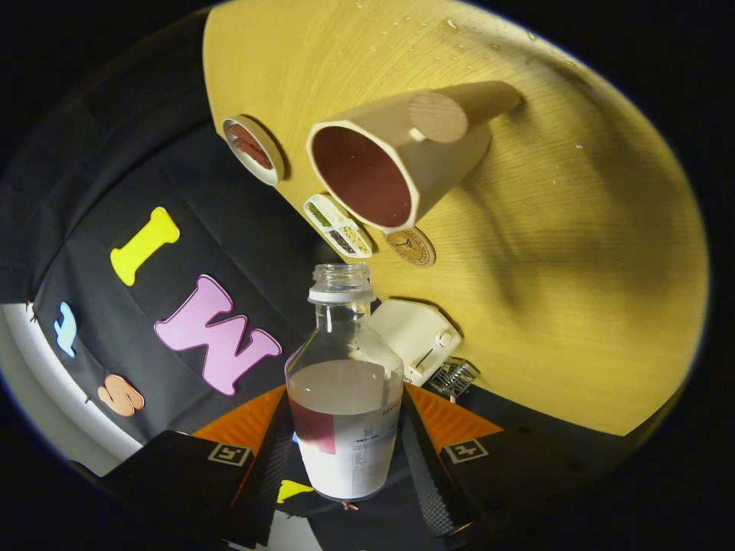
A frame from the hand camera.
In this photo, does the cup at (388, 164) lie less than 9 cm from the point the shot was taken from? nope
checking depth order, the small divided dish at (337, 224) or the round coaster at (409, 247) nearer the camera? the round coaster
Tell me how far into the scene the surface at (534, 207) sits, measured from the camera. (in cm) ~16.7 cm
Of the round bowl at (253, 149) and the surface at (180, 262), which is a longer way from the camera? the surface at (180, 262)
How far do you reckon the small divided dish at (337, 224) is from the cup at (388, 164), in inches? ~12.0 in
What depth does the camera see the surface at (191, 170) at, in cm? ~64.1 cm
